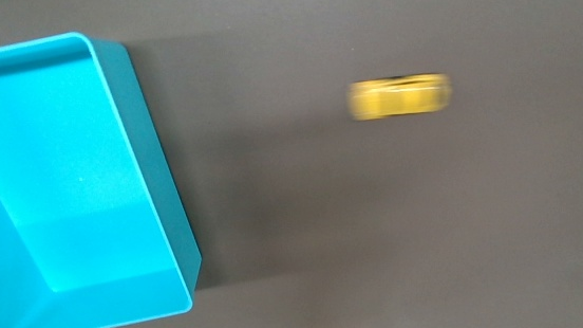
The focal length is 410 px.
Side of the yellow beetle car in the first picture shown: right.
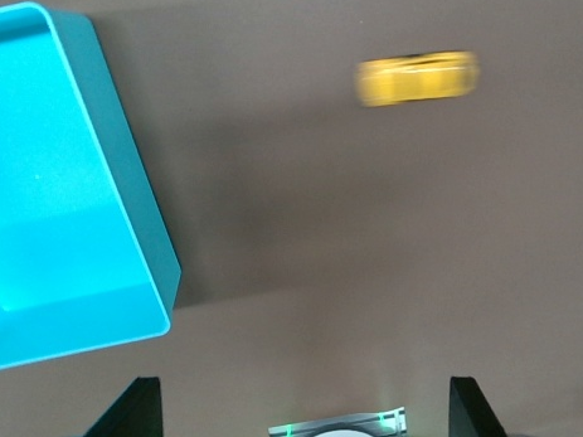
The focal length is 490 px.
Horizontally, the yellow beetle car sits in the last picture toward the right.
